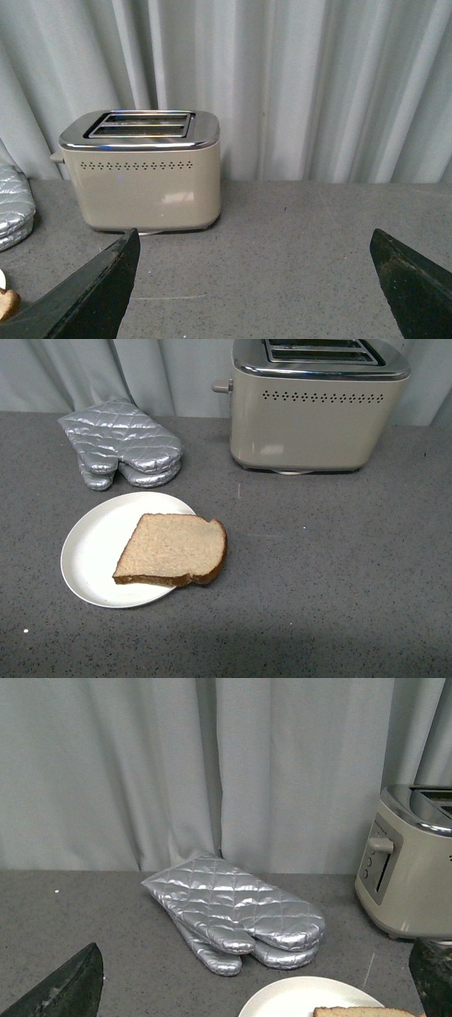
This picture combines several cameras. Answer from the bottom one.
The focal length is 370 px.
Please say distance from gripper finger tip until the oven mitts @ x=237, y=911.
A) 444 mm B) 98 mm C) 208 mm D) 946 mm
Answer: A
